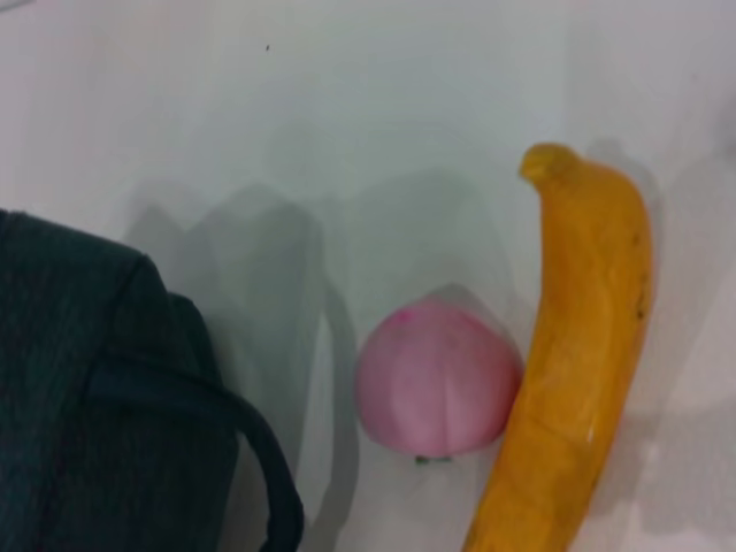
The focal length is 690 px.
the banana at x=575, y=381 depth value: 9.8 in
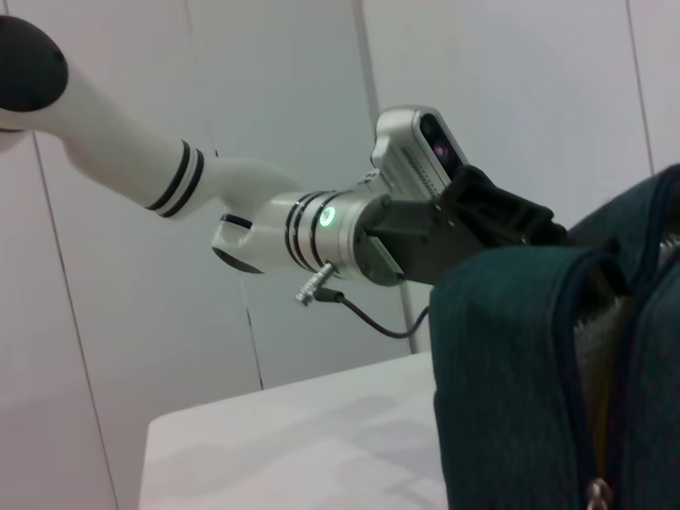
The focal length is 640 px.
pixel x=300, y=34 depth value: 57.4 in
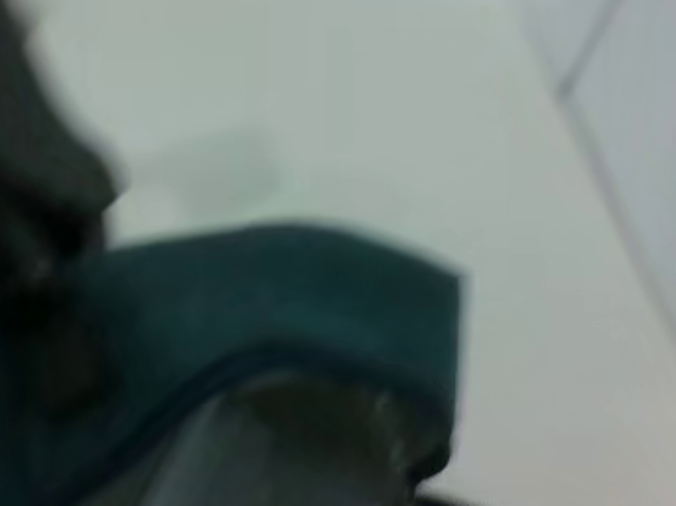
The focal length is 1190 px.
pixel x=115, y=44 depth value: 24.4 in
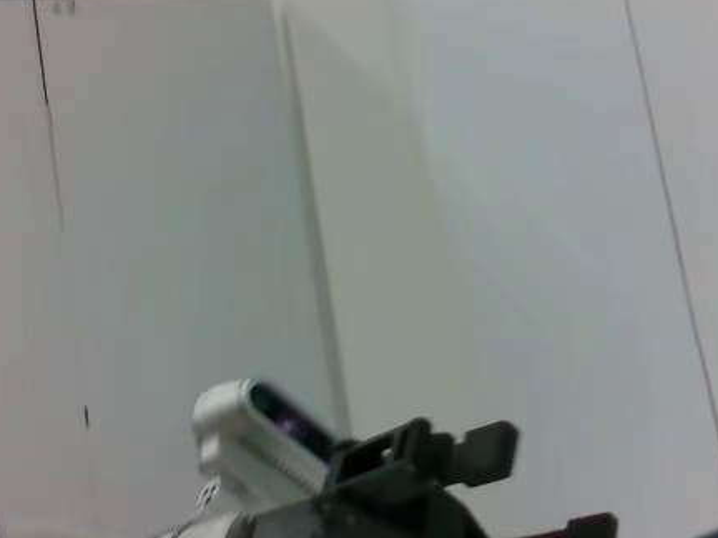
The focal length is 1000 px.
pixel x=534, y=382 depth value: 39.1 in
